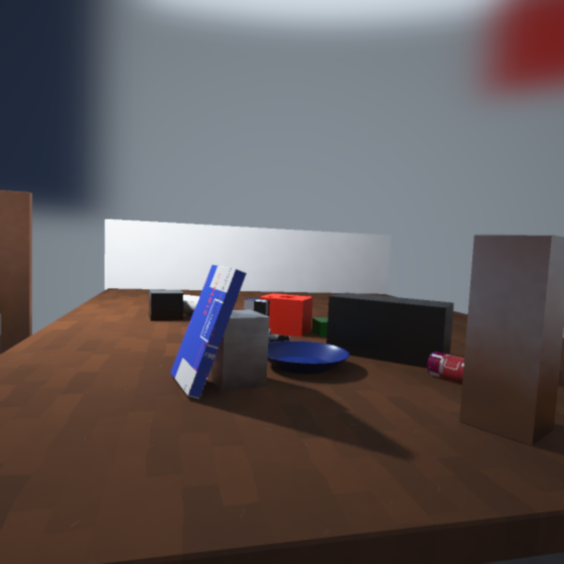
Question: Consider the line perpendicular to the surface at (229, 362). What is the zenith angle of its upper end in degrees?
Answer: 90

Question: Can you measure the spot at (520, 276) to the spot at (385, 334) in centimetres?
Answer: 28.8

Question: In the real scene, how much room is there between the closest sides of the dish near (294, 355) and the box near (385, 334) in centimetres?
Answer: 3.7

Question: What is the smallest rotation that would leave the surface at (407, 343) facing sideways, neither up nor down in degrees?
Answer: 0

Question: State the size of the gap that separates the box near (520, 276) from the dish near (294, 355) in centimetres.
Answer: 16.9

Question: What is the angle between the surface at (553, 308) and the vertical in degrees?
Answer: 0

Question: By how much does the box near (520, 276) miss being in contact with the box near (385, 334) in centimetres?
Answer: 14.9

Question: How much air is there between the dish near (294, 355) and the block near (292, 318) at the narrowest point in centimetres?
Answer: 13.7

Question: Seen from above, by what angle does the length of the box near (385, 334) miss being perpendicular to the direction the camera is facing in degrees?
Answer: 29

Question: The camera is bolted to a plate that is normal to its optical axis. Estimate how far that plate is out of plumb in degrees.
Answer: 4

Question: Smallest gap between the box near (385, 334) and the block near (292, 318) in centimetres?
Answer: 8.4

